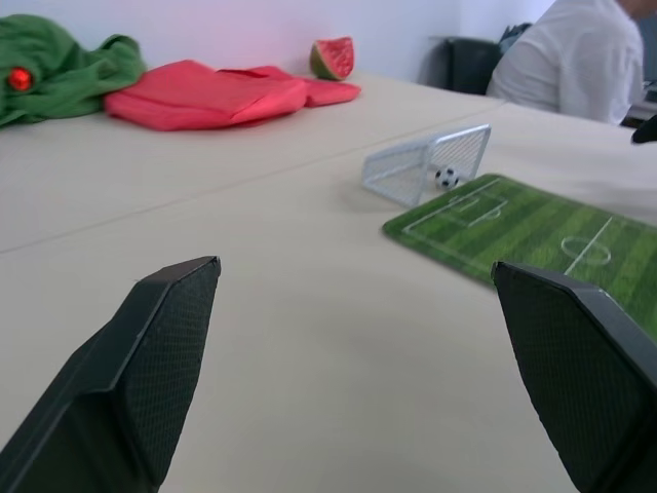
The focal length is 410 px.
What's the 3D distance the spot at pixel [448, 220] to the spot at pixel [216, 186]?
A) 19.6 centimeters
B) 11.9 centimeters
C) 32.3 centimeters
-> A
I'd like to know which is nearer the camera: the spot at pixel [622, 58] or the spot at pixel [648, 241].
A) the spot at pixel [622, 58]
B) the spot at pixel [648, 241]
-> B
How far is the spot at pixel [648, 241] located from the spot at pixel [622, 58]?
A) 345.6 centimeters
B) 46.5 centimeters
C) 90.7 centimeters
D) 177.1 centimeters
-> C
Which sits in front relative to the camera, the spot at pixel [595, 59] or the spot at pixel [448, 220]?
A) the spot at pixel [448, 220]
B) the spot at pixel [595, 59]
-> A
